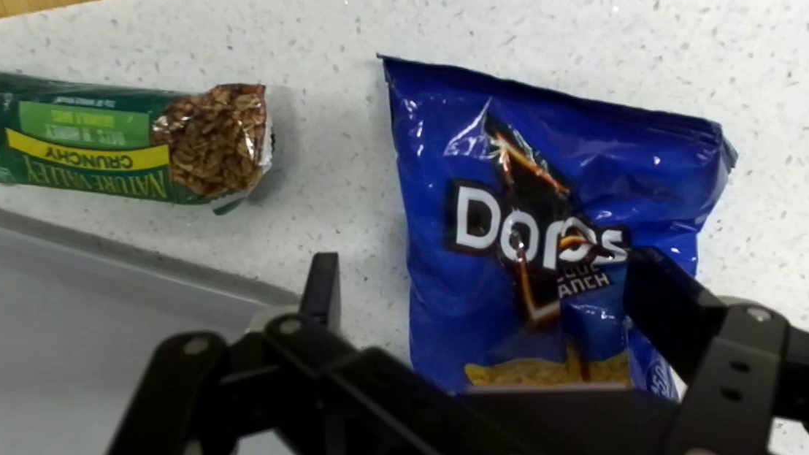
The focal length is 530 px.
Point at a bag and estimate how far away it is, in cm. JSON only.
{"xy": [162, 145], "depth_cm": 19.9}
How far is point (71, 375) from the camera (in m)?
0.28
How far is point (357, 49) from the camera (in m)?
0.20
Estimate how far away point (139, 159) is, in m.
0.20
